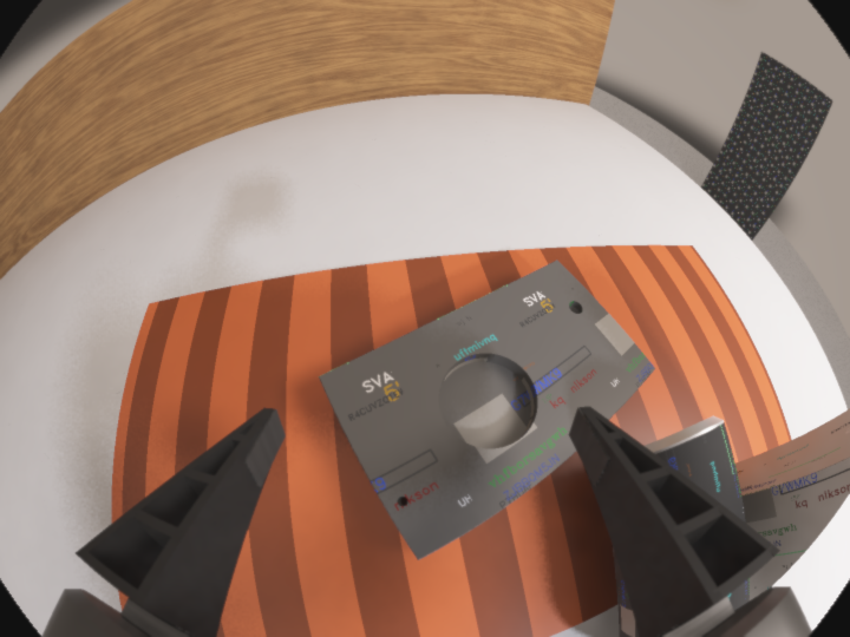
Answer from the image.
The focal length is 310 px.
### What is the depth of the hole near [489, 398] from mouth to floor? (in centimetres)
1 centimeter

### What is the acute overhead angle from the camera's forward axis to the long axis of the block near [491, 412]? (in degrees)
57 deg

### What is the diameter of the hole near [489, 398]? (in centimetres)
5 centimeters

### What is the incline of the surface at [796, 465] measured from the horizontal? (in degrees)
90 deg

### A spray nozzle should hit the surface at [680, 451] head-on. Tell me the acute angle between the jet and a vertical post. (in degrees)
31 deg

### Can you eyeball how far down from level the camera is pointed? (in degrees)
56 deg

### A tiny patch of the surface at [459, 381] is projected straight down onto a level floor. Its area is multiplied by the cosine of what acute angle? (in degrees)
0 deg

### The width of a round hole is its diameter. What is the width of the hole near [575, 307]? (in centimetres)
1 centimeter

